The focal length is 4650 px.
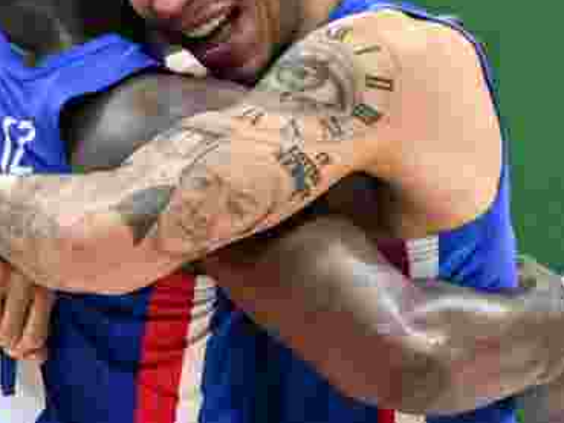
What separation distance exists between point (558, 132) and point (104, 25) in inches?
555

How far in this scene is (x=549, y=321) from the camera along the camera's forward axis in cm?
690

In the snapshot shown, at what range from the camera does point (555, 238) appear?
20798 mm

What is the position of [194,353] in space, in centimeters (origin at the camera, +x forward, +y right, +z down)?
(664, -12, 20)

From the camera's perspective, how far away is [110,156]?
6.53 m

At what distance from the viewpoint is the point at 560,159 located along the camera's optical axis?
21.0 metres

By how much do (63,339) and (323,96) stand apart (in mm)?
577

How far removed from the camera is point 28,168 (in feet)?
22.0

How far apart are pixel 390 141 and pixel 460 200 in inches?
10.3

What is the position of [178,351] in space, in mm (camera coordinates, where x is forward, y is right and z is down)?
(6630, -148, 201)

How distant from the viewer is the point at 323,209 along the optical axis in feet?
21.6

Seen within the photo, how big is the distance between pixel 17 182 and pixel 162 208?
1.23 ft

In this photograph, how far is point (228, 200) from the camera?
6.27 meters

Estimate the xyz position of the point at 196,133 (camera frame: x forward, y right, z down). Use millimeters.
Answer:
(6409, -118, -108)

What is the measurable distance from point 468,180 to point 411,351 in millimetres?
436

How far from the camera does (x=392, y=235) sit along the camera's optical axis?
6807mm

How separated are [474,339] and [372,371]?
11.1 inches

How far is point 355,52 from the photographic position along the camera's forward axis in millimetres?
6605
